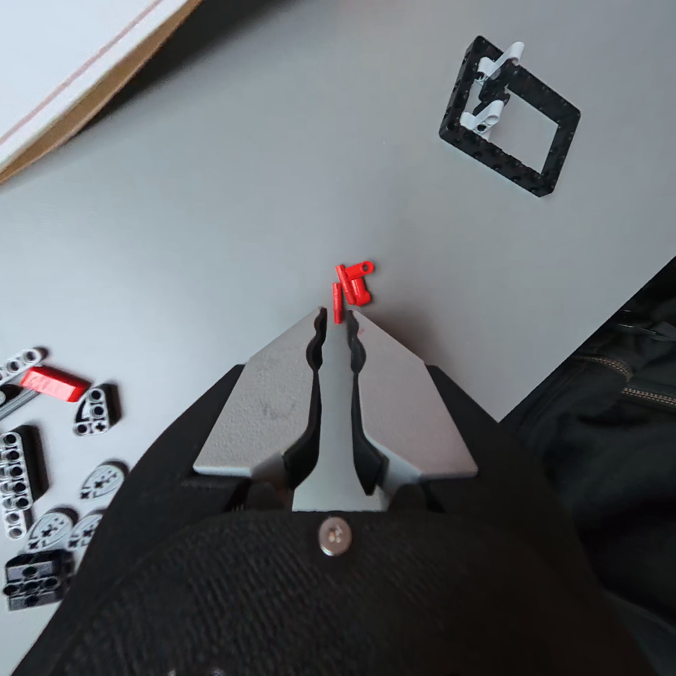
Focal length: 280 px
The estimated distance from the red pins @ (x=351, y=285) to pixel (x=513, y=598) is 5.6 inches.
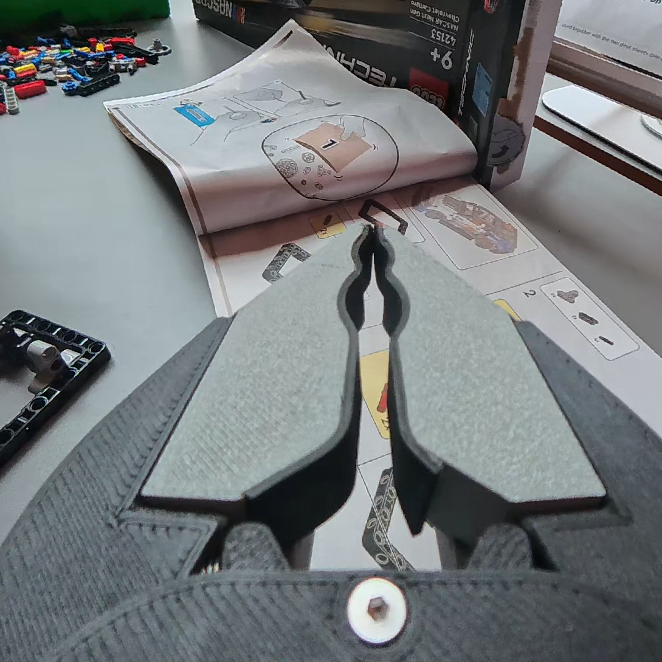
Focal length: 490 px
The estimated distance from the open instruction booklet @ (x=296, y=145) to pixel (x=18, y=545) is 10.3 inches.
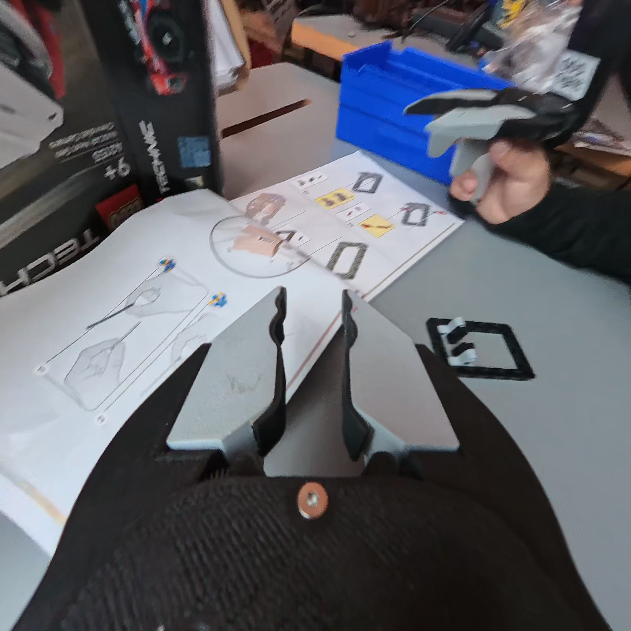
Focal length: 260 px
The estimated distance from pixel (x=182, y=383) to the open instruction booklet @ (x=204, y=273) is 5.5 inches.
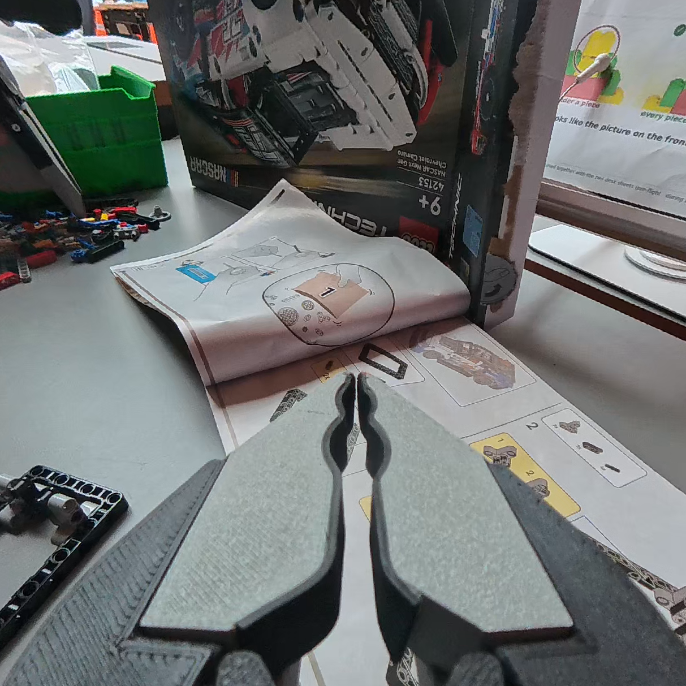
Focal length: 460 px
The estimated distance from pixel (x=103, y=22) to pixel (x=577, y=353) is 275.4 inches.
